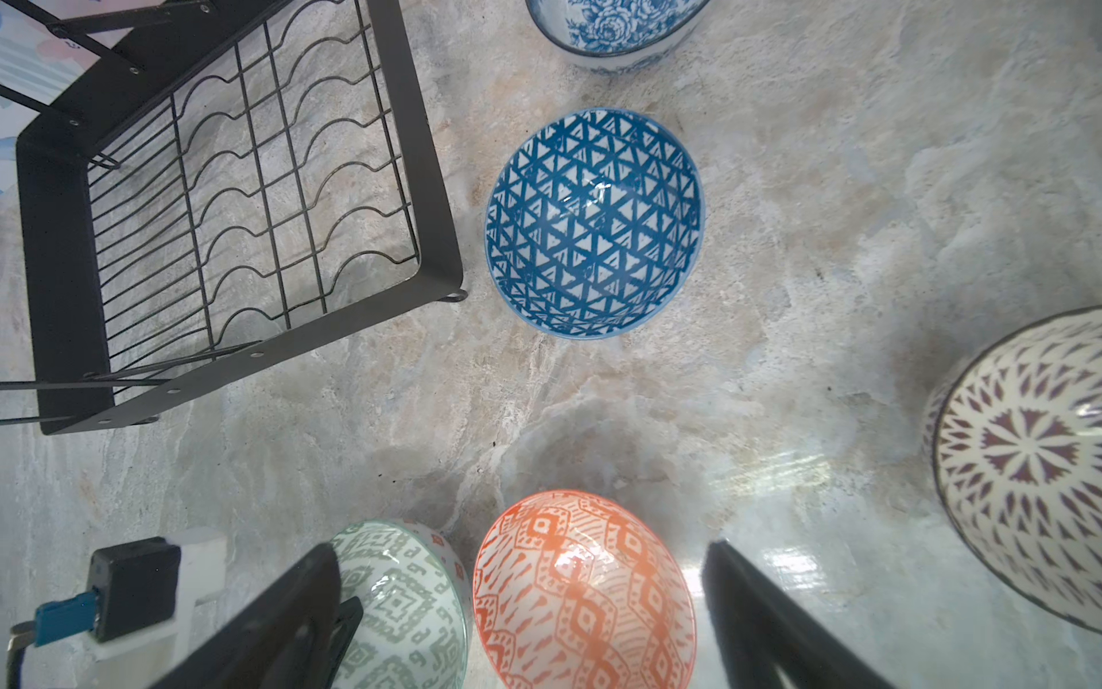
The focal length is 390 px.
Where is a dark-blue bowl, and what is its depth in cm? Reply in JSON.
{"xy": [594, 211], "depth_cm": 25.2}
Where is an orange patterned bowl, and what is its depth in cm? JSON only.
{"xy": [583, 604], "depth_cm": 24.6}
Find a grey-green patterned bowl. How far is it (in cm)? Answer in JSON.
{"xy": [403, 572], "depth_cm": 25.2}
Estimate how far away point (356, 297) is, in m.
0.303
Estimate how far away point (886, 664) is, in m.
0.204
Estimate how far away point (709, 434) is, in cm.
23.6
